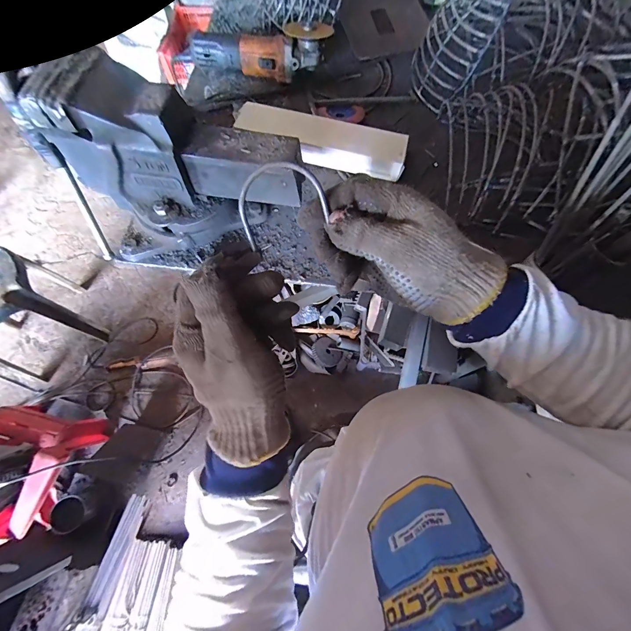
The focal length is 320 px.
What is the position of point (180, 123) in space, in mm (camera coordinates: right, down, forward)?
(-173, -245, 409)

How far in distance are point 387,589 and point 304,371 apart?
3.851ft

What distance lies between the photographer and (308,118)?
0.57m

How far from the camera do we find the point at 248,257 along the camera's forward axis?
0.24 meters

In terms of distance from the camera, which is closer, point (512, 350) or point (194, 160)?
point (512, 350)

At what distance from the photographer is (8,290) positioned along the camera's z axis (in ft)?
3.31

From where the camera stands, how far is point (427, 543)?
0.19 meters

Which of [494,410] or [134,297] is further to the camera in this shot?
[134,297]

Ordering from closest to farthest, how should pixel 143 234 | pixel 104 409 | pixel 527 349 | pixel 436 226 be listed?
pixel 436 226
pixel 527 349
pixel 143 234
pixel 104 409

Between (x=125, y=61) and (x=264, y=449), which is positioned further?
(x=125, y=61)

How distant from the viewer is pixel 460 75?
586 mm

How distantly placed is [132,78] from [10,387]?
57.87 inches

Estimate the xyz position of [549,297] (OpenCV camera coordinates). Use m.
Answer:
(0.182, -0.014, 0.248)

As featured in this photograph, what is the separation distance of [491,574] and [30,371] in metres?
1.71

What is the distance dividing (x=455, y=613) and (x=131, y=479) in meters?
1.20

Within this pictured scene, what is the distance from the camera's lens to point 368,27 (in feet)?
2.36

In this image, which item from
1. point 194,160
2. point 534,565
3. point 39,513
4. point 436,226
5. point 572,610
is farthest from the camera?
point 39,513

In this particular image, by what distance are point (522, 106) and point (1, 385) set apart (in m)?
1.86

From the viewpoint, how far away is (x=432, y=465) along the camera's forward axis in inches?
9.81

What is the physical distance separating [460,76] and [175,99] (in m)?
0.51

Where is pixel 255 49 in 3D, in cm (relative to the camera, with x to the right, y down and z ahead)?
(-11.6, -51.1, 61.5)

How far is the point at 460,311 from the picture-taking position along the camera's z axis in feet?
0.80

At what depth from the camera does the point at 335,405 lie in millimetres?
1316
